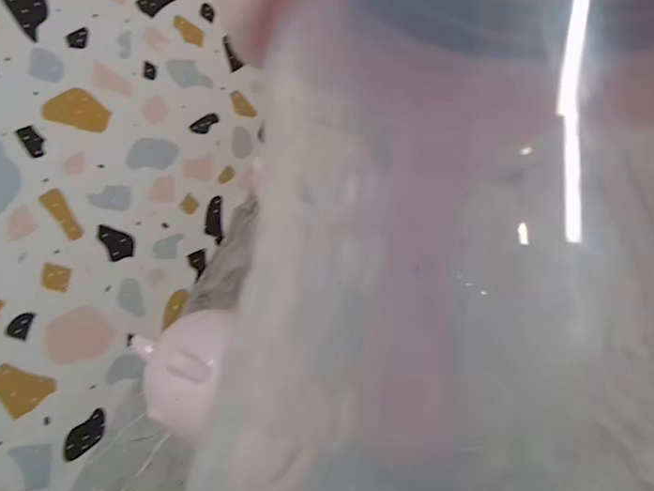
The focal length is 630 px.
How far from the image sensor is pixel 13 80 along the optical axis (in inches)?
26.19

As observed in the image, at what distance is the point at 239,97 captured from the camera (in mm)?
840

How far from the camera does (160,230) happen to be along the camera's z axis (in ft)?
2.509

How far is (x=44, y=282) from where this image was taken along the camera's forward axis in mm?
682

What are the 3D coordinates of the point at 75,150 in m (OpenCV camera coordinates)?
(-0.231, -0.090, 0.704)

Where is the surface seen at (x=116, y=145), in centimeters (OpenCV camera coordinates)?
(-20.3, -10.0, 73.1)

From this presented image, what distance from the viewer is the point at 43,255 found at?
2.239ft

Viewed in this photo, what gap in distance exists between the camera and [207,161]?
2.644 feet

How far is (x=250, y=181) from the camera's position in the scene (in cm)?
84.8

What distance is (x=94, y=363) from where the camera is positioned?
2.335 ft

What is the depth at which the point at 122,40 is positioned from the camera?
737 millimetres
